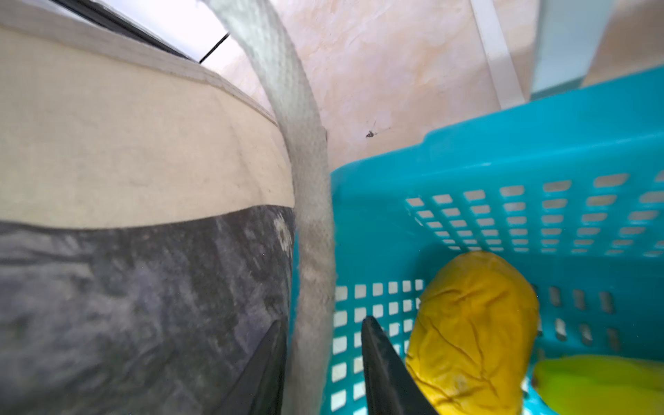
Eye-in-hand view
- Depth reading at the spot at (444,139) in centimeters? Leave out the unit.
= 7.7
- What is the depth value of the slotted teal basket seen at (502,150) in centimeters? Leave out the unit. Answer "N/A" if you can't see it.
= 6.6
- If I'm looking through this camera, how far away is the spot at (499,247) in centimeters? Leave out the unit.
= 11.6
